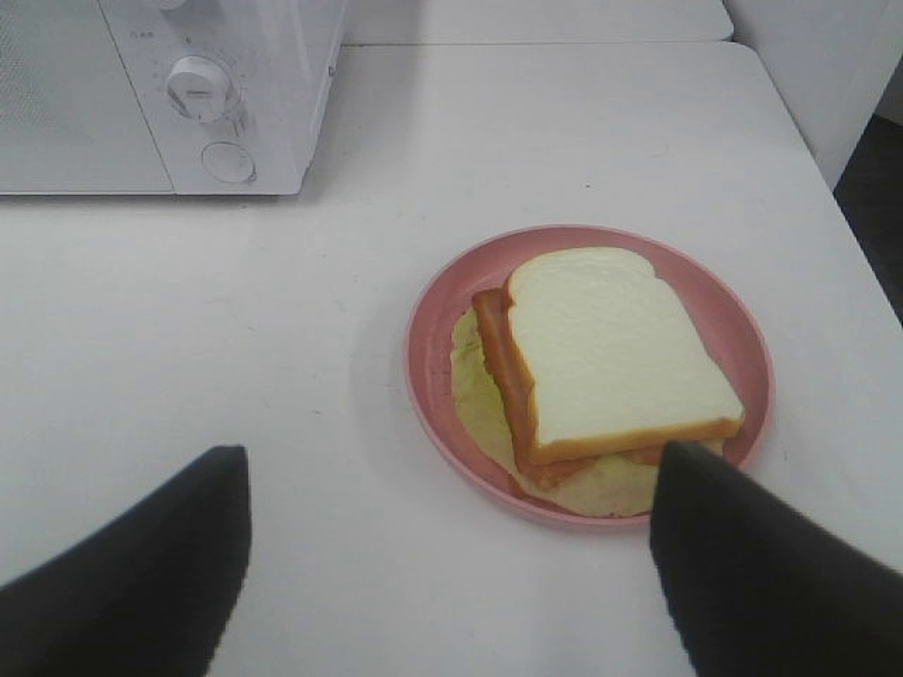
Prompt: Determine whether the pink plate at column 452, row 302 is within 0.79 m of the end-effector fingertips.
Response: Yes.

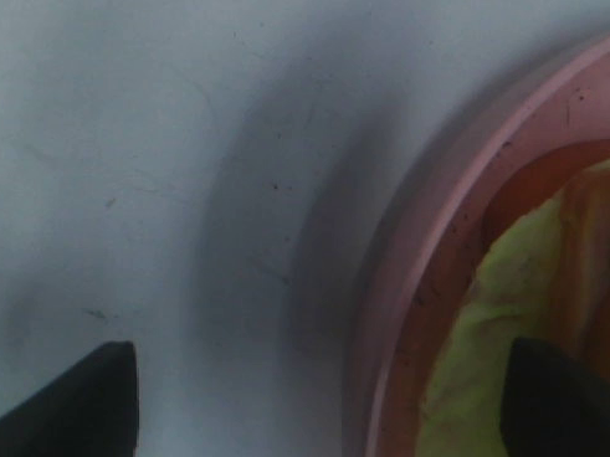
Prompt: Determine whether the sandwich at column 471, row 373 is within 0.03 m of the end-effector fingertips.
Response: No.

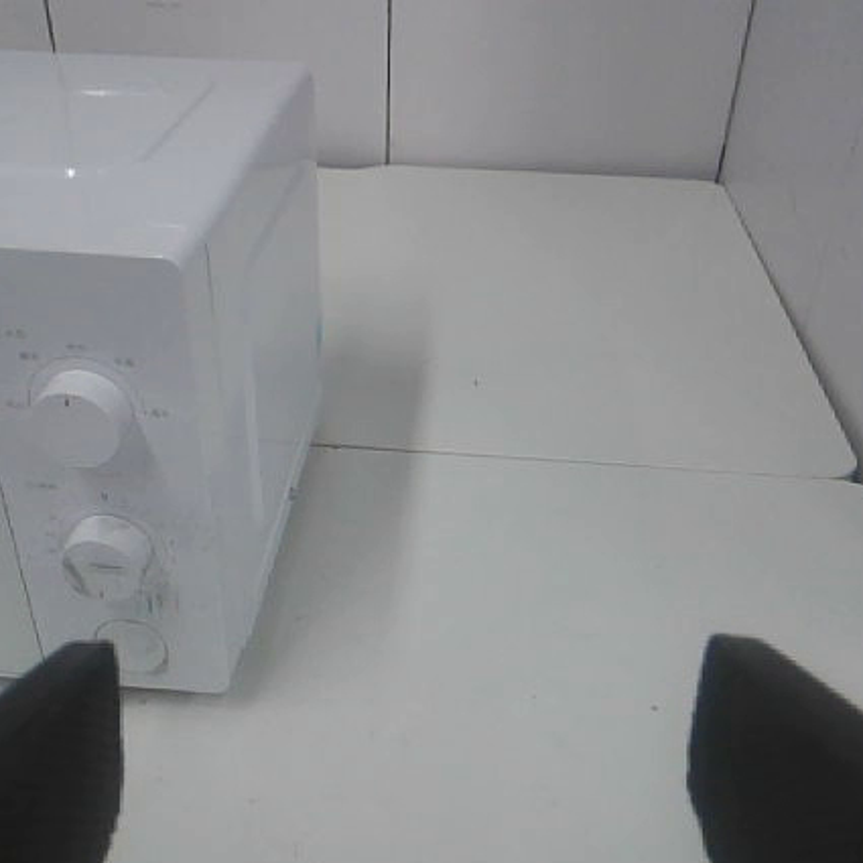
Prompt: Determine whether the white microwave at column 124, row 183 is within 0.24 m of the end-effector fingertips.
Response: No.

